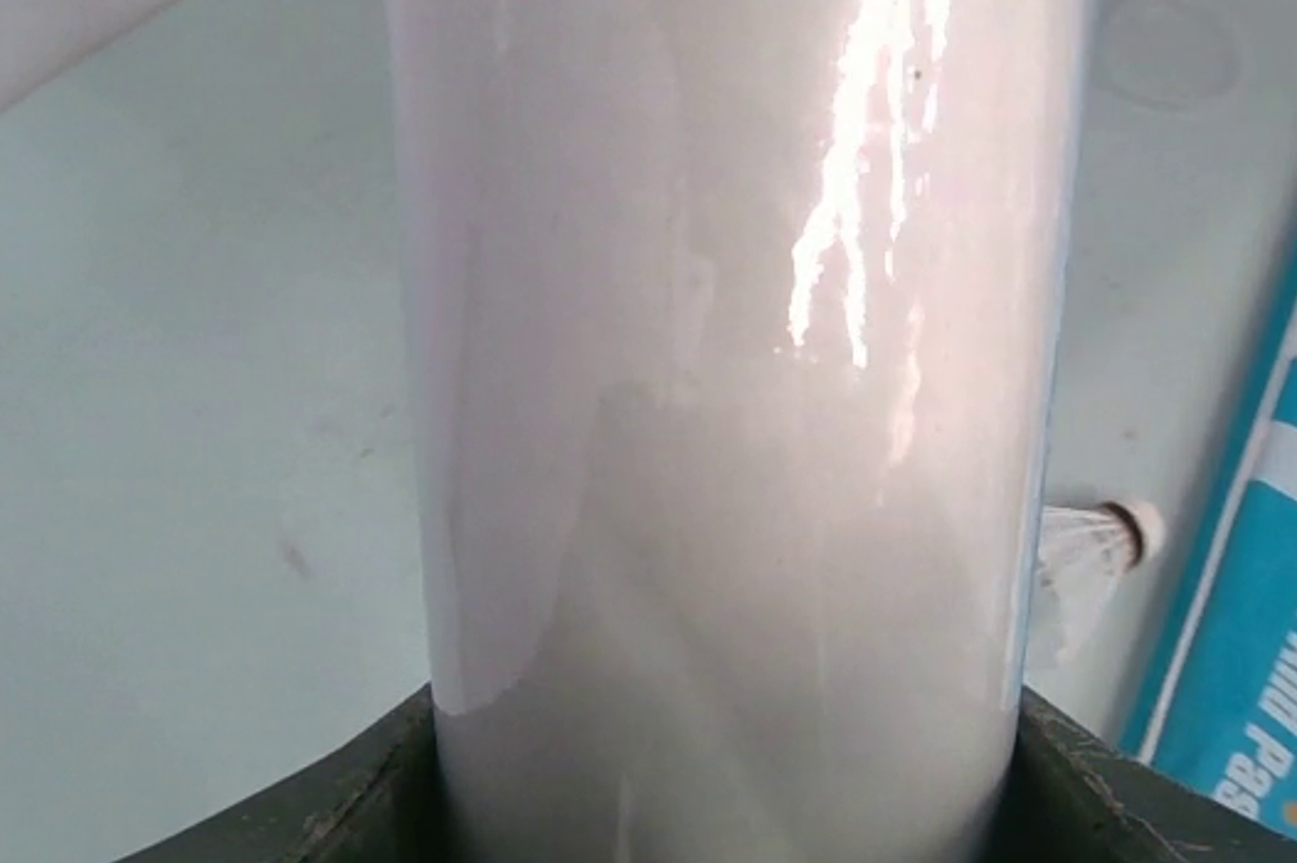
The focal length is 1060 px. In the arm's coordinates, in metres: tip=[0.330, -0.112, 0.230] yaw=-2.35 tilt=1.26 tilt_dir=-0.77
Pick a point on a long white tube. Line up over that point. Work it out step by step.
Long white tube: pixel (738, 156)
Going straight down, the gripper lands at: (729, 687)
Error right in the image ≈ 0.002 m
Error up in the image ≈ 0.016 m
Image right, in the arm's axes = (cos(yaw), sin(yaw)) = (cos(-2.35), sin(-2.35)) = (-0.703, -0.711)
Image up, in the arm's axes = (-sin(yaw), cos(yaw)) = (0.711, -0.703)
Move = error right × image right + error up × image up = 0.002 × (-0.703, -0.711) + 0.016 × (0.711, -0.703) = (0.010, -0.013) m
Goal = tip + move = (0.330, -0.112) + (0.010, -0.013) = (0.340, -0.125) m
Distance to move = √(0.010² + (-0.013)²) = 0.016 m
Lined up before the move (within 0.02 m)? 0.016 < 0.02, so yes
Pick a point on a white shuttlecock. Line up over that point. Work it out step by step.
White shuttlecock: pixel (1100, 538)
Going straight down, the gripper lands at: (729, 687)
Error right in the image ≈ 0.123 m
Error up in the image ≈ 0.103 m
Image right, in the arm's axes = (cos(yaw), sin(yaw)) = (cos(-2.35), sin(-2.35)) = (-0.703, -0.711)
Image up, in the arm's axes = (-sin(yaw), cos(yaw)) = (0.711, -0.703)
Move = error right × image right + error up × image up = 0.123 × (-0.703, -0.711) + 0.103 × (0.711, -0.703) = (-0.013, -0.160) m
Goal = tip + move = (0.330, -0.112) + (-0.013, -0.160) = (0.317, -0.272) m
Distance to move = √((-0.013)² + (-0.160)²) = 0.161 m
Lined up before the move (within 0.02 m)? 0.161 ≥ 0.02, so no
